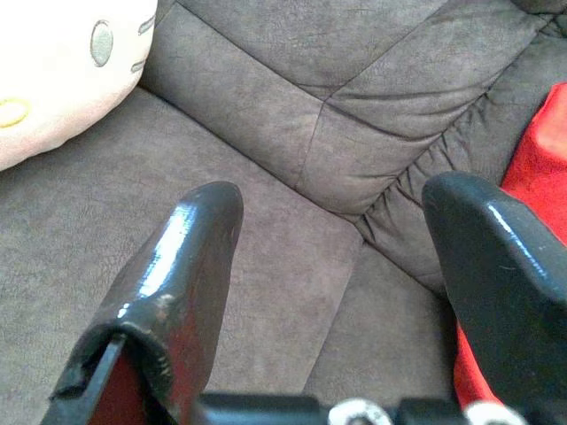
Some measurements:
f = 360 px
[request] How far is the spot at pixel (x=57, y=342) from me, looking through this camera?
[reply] ~11.5 in
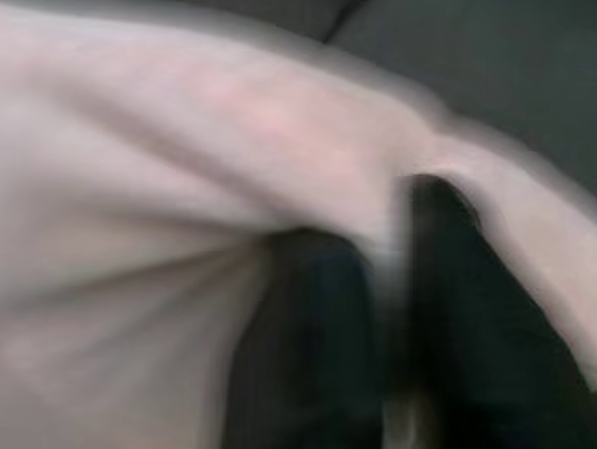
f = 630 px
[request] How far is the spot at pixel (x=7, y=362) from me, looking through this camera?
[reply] ~3.8 in
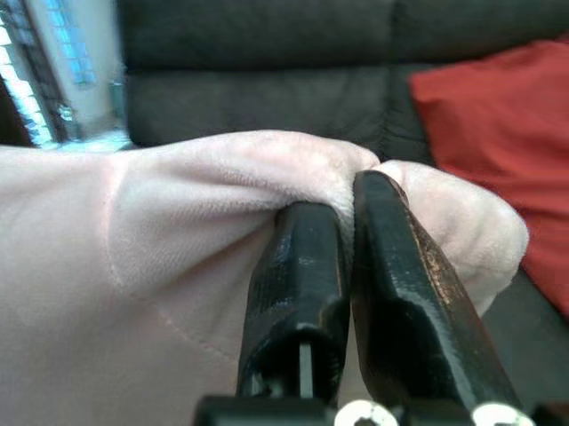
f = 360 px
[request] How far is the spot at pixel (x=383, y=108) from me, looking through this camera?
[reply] ~35.2 in
